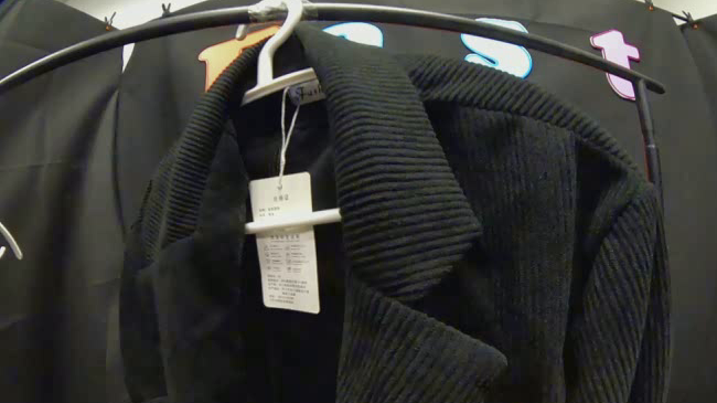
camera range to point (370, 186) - 12.9 cm
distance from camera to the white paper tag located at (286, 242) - 22.2 cm
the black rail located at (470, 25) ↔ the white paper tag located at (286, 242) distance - 25.9 cm
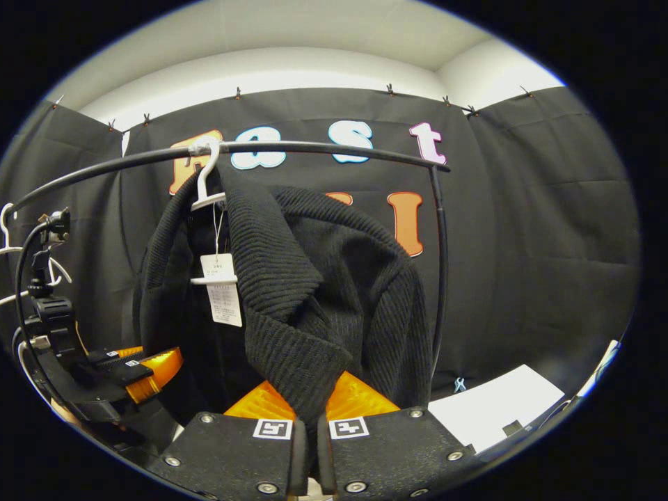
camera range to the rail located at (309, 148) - 28.6 cm
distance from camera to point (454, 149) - 103.3 cm
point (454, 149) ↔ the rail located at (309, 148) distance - 116.6 cm
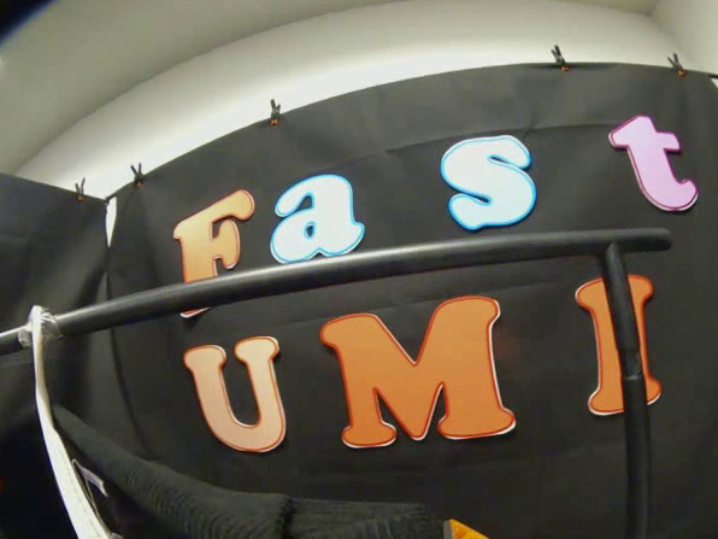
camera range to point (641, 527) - 17.7 cm
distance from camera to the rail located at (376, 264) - 23.0 cm
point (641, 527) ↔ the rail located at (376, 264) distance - 31.6 cm
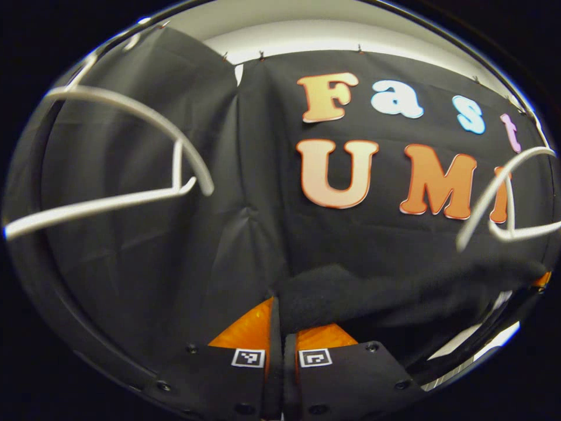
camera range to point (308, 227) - 87.8 cm
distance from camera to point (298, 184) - 87.9 cm
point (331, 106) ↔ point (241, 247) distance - 90.9 cm
